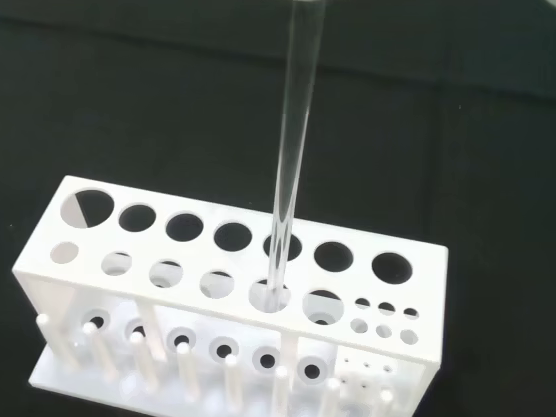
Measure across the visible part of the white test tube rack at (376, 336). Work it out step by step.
Physical span ~ 23.0 cm
Opposite edges: (21, 284), (439, 363)
Span in the image = sqrt((439 - 21)**2 + (363 - 284)**2) = 425 px
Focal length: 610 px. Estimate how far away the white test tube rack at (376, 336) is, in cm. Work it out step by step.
Depth = focal length * physical span / span in the image = 610 * 23.0 / 425 = 33.0 cm
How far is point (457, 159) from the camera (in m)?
0.503
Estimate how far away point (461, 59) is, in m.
0.580
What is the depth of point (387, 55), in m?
0.584
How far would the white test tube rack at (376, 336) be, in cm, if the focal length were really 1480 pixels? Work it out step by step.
Depth = focal length * physical span / span in the image = 1480 * 23.0 / 425 = 80.1 cm
